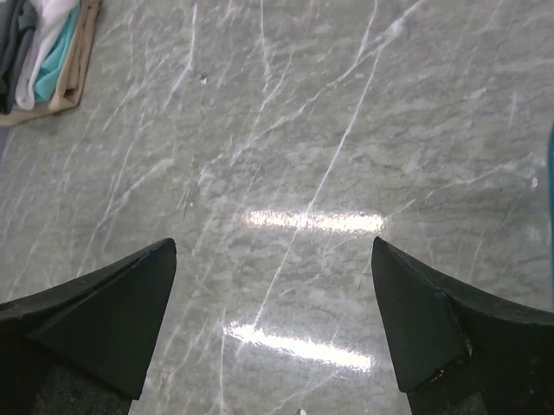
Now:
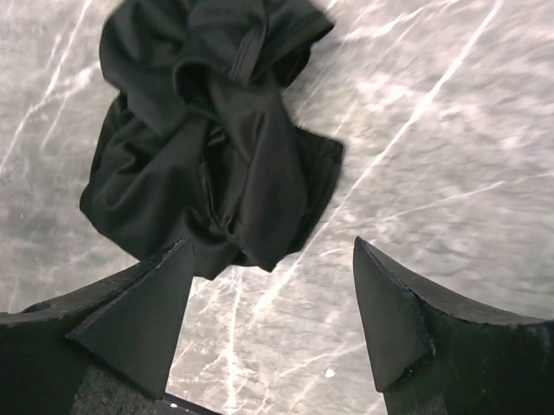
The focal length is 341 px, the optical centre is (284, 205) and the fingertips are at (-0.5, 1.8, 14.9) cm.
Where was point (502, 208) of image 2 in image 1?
[421, 223]
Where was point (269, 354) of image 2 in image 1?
[251, 397]
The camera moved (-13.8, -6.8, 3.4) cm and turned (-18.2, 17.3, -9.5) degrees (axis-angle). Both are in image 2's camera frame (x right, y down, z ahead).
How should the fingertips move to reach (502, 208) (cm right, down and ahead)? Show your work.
Same point in image 1: (421, 223)
Lens distortion: small
Without the rotation = (421, 223) rotated by (18.2, -17.3, 9.5) degrees = (317, 128)
Shift in x = 317 - 502 = -185 px
Pixels from centre = 317 - 284 = 33 px
Depth = (focal length * move right - pixels from centre * move ahead) / shift = (341 * (-13.8) - 33 * 3.4) / (-185) = (-4705.8 - 112.2) / (-185) = -4818 / (-185) = 26.0 cm
Right of the camera: about 16.8 cm
Down from the camera: about 0.2 cm
Offset = (right, down, depth) - fingertips = (16.8, 0.2, 26.0) - (-0.5, 1.8, 14.9) = (17.3, -1.6, 11.1) cm
Between the fingers? no
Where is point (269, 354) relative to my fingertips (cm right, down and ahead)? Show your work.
Same point in image 1: (251, 397)
Lens distortion: small
Without the rotation = (251, 397) rotated by (18.2, -17.3, 9.5) degrees = (128, 266)
Shift in x = 128 - 269 = -141 px
Pixels from centre = 128 - 284 = -156 px
Depth = (focal length * move right - pixels from centre * move ahead) / shift = (341 * (-13.8) - (-156) * 3.4) / (-141) = (-4705.8 - (-530.4)) / (-141) = -4175.4 / (-141) = 29.6 cm
Right of the camera = (x - centre x) * depth / focal length = (269 - 284) * 29.6 / 341 = -1.3 cm
Down from the camera = (y - centre y) * depth / focal length = (354 - 205) * 29.6 / 341 = 12.9 cm
Offset = (right, down, depth) - fingertips = (-1.3, 12.9, 29.6) - (-0.5, 1.8, 14.9) = (-0.8, 11.1, 14.7) cm
Between the fingers? no
